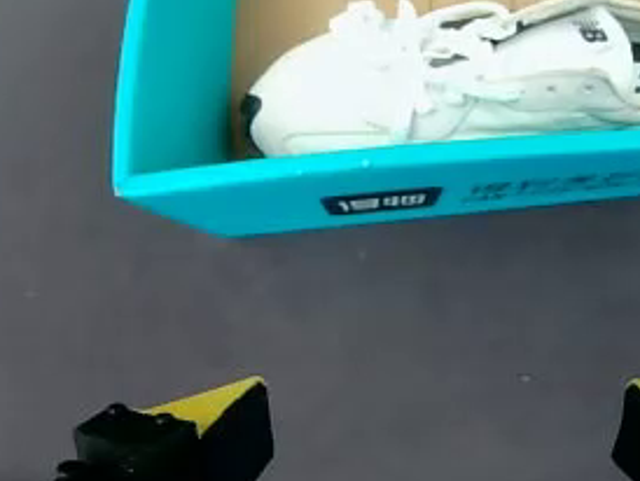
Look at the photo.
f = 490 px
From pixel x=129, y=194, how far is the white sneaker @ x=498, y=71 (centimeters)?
roughly 17.2 centimeters
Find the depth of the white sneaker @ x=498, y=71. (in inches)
About 8.3 inches from the camera.
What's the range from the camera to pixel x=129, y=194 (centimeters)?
It's about 18.2 centimeters away.
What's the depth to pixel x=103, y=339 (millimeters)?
Close to 327 millimeters.
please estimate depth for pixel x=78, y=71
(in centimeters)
Depth: 35.3 centimeters.
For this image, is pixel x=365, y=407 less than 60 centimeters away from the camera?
Yes
